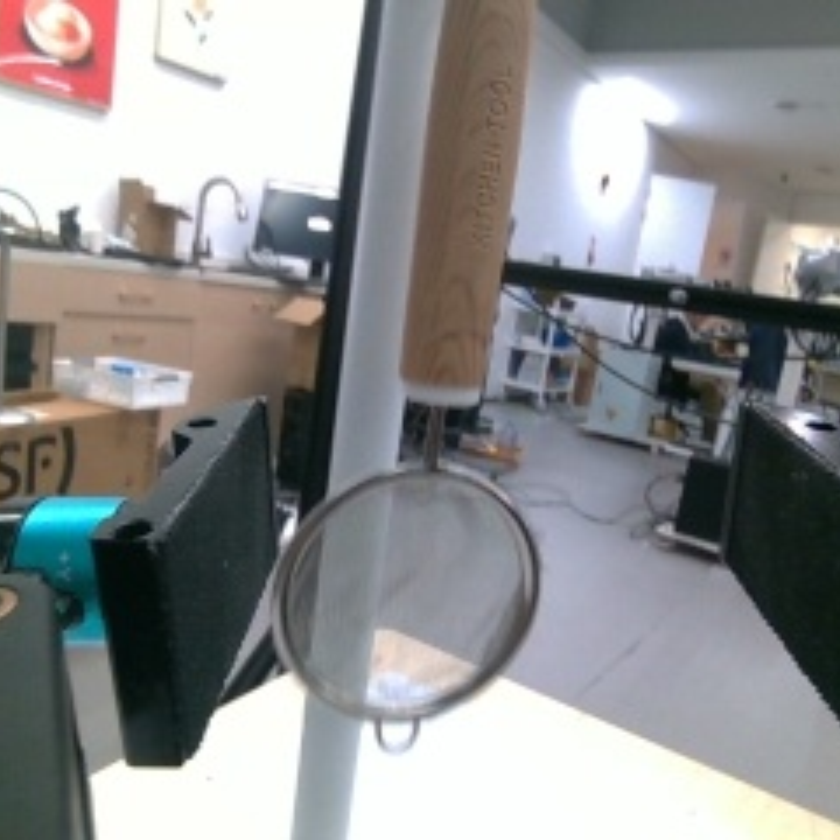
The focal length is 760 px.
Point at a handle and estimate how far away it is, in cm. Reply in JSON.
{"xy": [477, 85], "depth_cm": 16.3}
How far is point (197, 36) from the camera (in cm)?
331.5
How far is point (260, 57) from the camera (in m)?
3.600
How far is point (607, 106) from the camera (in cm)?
557.1
